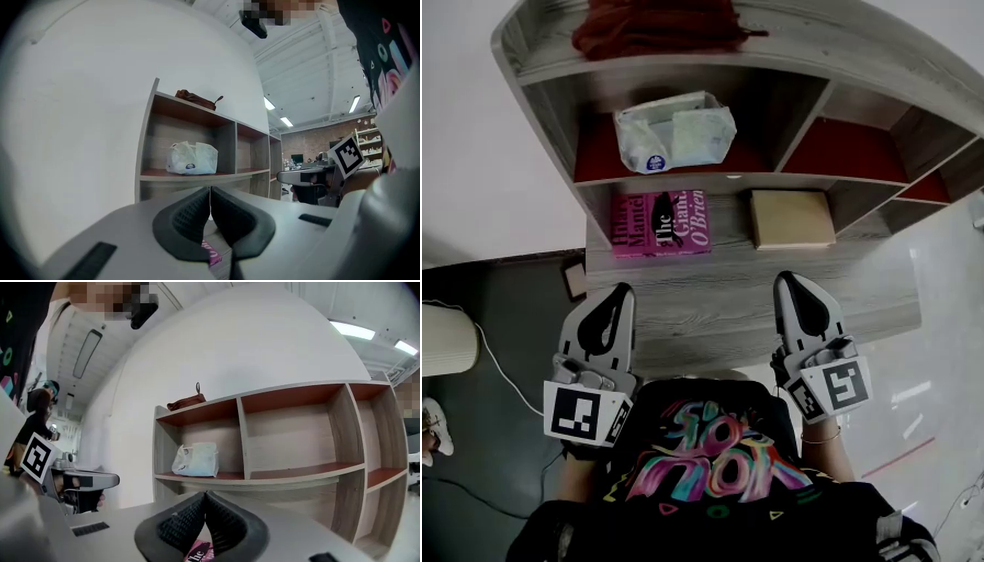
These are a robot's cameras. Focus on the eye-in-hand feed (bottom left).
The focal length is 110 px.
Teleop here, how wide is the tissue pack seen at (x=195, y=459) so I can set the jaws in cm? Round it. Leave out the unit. 10
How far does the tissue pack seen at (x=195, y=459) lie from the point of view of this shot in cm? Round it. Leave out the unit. 31
